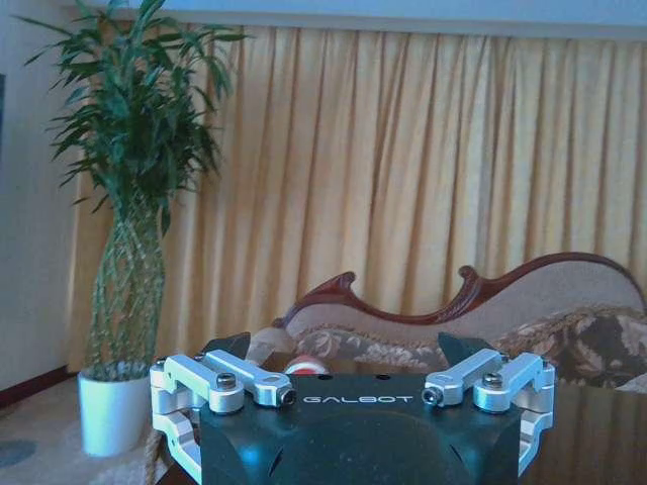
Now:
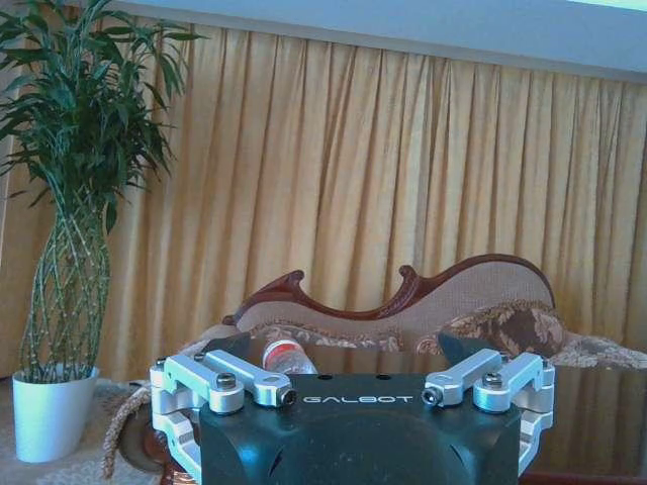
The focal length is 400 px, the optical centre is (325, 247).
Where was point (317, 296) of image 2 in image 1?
[372, 299]
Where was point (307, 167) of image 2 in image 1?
[359, 164]
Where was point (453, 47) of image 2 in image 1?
[518, 25]
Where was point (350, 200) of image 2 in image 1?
[405, 197]
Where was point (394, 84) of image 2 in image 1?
[452, 70]
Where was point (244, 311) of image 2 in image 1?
[293, 314]
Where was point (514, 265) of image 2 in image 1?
[594, 264]
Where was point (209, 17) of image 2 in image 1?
[258, 17]
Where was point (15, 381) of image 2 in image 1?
[81, 378]
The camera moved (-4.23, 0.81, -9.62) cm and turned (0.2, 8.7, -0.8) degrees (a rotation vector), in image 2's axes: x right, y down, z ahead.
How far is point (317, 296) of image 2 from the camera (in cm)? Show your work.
Same point in image 1: (372, 299)
Lens distortion: small
Without the rotation = (372, 299) rotated by (-0.2, -8.7, 0.8) degrees = (310, 300)
Disparity in x = 310 - 317 = -7 px, too small to triangulate
Depth ≈ 255.1 cm
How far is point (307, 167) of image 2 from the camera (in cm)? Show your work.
Same point in image 1: (359, 164)
Lens distortion: small
Without the rotation = (359, 164) rotated by (-0.2, -8.7, 0.8) degrees = (299, 166)
Disparity in x = 299 - 307 = -8 px, too small to triangulate
Depth ≈ 255.1 cm
